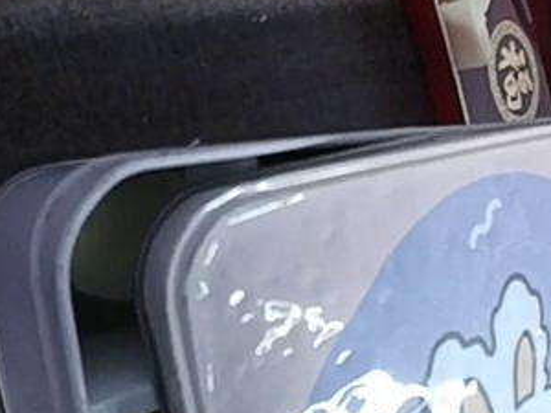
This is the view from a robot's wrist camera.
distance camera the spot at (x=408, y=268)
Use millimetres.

Close to 132mm.

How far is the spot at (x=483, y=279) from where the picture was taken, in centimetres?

Its depth is about 14.8cm.

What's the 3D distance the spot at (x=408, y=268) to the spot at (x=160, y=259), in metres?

Around 0.057m.

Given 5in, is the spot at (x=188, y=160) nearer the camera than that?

Yes.

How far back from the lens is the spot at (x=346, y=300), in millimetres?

Roughly 121mm from the viewpoint.

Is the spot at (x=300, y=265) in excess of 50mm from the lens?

Yes.

